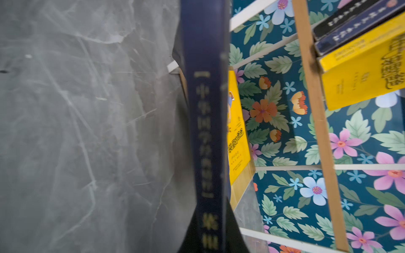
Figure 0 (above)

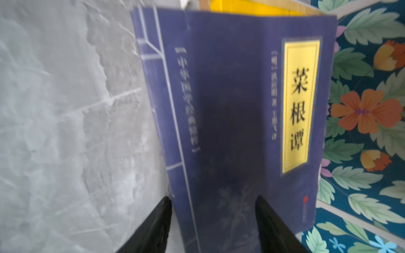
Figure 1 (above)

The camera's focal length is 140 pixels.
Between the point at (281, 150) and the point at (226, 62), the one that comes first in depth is the point at (226, 62).
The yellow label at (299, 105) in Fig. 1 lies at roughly 11.2cm from the camera.
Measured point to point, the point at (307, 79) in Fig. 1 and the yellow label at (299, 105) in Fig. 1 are 2.0cm apart.
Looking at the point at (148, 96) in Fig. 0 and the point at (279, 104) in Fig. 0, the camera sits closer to the point at (148, 96) in Fig. 0.
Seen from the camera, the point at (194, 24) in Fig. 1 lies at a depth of 6.8cm.
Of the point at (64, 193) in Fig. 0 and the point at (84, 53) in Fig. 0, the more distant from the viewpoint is the point at (84, 53) in Fig. 0.
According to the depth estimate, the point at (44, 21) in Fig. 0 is 13.9cm from the camera.
